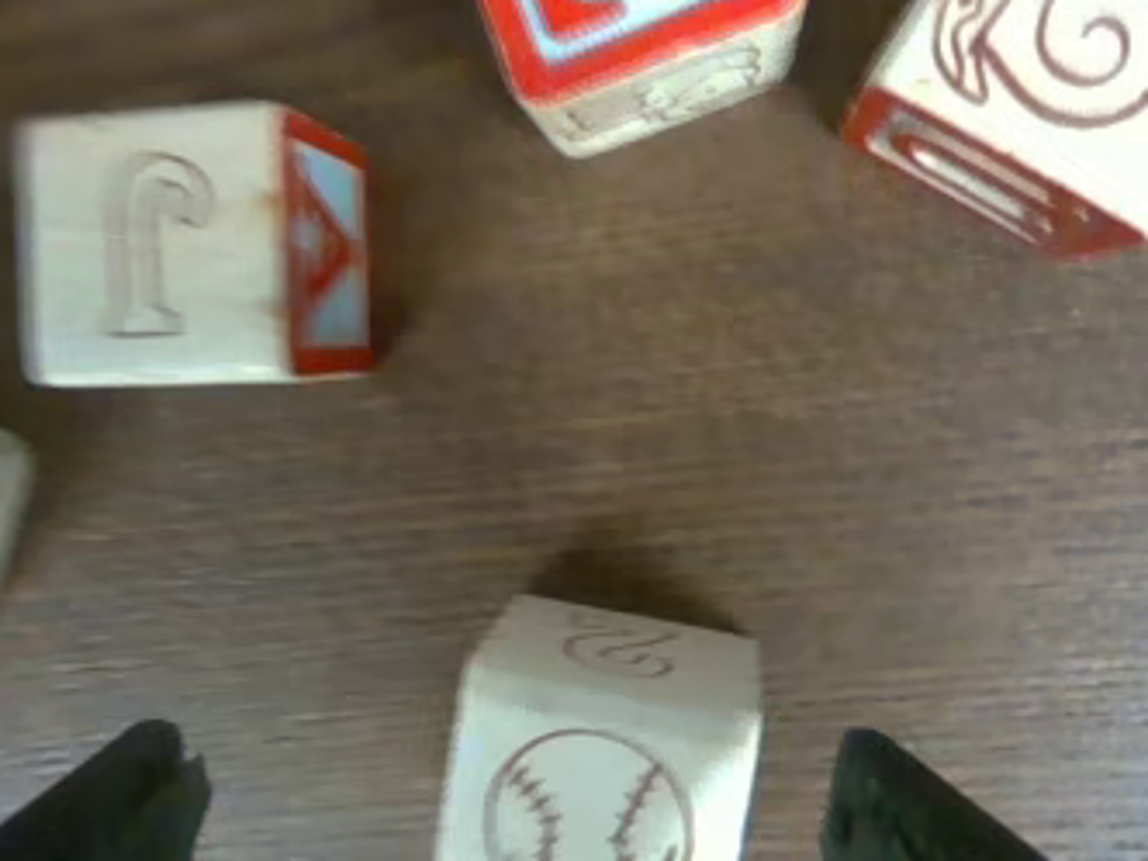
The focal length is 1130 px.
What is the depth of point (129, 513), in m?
0.16
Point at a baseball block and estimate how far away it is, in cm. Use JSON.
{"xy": [599, 779], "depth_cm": 11.4}
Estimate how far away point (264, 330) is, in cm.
12.1
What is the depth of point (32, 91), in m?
0.16
